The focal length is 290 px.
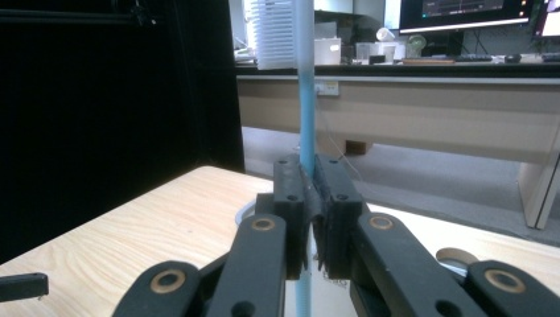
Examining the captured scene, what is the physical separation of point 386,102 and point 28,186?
1.626m

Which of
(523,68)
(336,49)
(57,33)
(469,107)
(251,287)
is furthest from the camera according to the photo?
(336,49)

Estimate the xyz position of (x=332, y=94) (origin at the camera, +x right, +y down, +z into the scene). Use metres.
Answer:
(0.306, -0.372, 1.671)

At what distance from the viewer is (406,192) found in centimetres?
177.6

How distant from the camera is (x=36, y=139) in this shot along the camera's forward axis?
3.415 ft

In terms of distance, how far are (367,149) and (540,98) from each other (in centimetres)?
125.5

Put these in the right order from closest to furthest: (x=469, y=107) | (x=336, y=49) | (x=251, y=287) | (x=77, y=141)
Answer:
1. (x=251, y=287)
2. (x=77, y=141)
3. (x=469, y=107)
4. (x=336, y=49)

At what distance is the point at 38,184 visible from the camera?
3.510 feet

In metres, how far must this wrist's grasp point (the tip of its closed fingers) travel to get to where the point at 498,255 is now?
0.392

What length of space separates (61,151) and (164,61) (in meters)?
0.607

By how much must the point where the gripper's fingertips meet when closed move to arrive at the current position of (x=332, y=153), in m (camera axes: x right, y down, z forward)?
(0.332, -0.035, 1.756)

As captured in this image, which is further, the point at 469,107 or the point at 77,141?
the point at 469,107

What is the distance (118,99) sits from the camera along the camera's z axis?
1.264m

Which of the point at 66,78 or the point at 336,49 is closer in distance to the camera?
the point at 66,78

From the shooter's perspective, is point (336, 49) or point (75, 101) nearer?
point (75, 101)

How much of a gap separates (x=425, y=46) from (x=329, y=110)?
0.743m

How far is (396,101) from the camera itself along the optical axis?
4.955ft

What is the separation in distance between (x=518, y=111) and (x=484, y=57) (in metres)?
0.359

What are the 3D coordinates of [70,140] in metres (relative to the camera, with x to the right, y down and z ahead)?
(-0.833, -0.070, 1.136)

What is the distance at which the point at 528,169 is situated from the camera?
1.518 meters

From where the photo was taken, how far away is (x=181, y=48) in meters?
1.371

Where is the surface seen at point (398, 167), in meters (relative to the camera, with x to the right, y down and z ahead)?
(0.869, 0.065, 2.102)

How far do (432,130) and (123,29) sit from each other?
1535 millimetres

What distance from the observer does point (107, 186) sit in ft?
4.223

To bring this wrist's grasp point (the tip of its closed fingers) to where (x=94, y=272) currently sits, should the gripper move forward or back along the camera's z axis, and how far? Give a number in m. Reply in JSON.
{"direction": "forward", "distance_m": 0.269}

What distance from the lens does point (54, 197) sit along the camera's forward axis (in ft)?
3.676

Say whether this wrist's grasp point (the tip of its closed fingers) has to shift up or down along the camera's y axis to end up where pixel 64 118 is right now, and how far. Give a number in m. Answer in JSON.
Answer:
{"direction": "up", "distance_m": 0.162}
